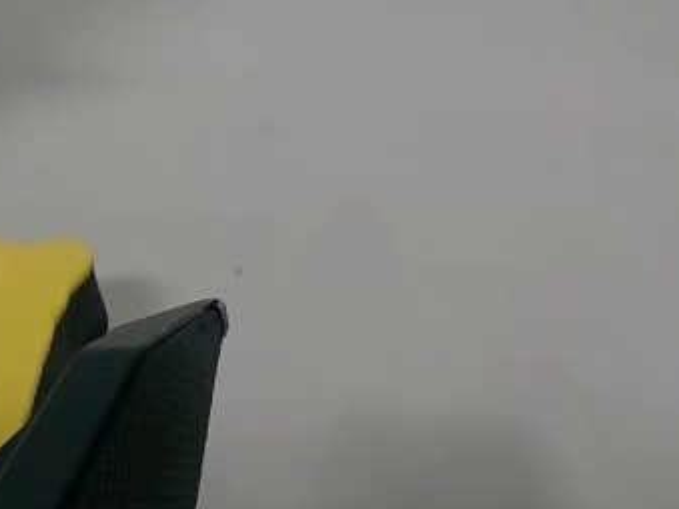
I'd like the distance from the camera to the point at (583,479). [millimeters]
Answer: Around 152 mm.
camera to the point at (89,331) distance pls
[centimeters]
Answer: Around 17.0 cm.
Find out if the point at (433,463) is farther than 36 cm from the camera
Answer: no
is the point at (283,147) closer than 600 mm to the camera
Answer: yes
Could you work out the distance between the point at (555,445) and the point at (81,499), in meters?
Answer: They're about 0.117 m apart.
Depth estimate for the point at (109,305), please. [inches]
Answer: 7.3 in, roughly.
